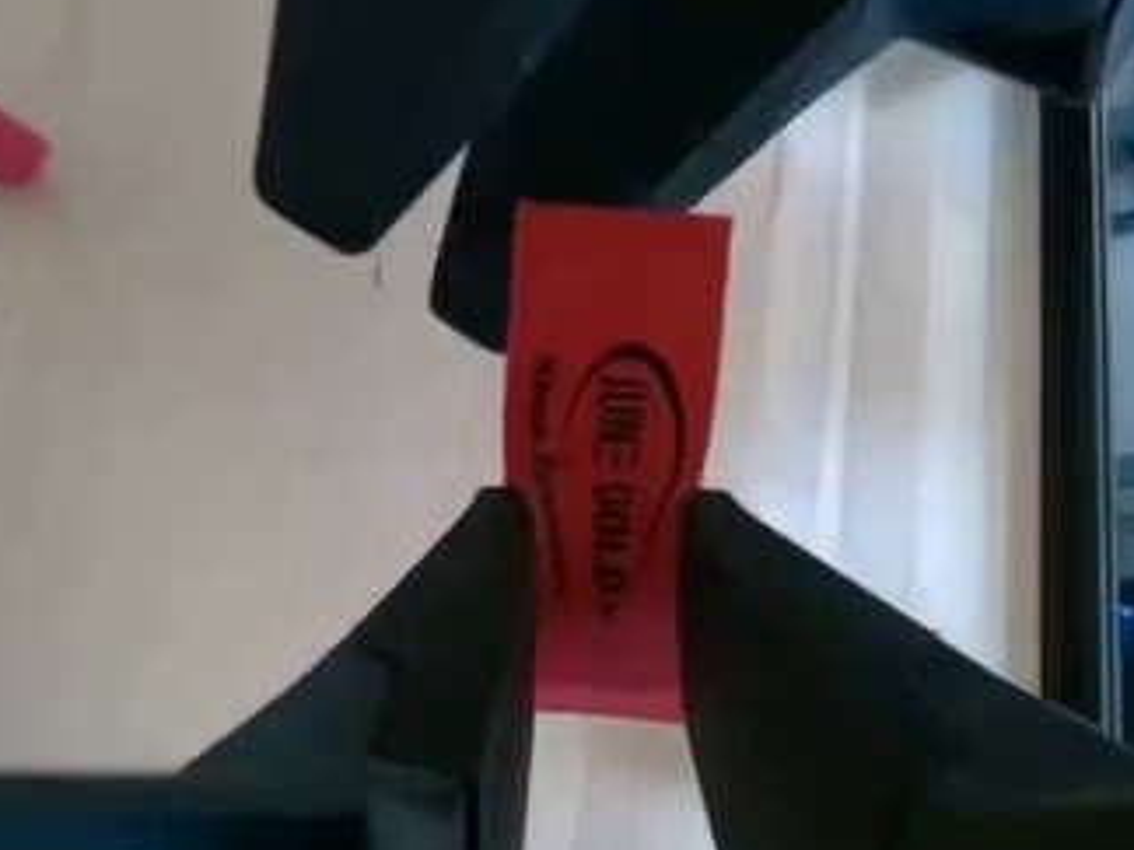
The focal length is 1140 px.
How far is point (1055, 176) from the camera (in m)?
0.461
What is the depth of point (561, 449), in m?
0.111
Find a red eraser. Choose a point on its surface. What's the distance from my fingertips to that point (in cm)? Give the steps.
Where the fingertips would meet: at (586, 564), depth ≈ 10.9 cm
Red eraser: at (614, 431), depth ≈ 11.1 cm
Ahead = object depth − fingertip depth = 11.1 − 10.9 = 0.2 cm
Right of the fingertips ≈ 0.3 cm
Down from the fingertips ≈ -1.3 cm
Distance = √(ahead² + right² + down²) = √(0.2² + 0.3² + (-1.3)²) = 1.3 cm
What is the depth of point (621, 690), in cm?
10.9
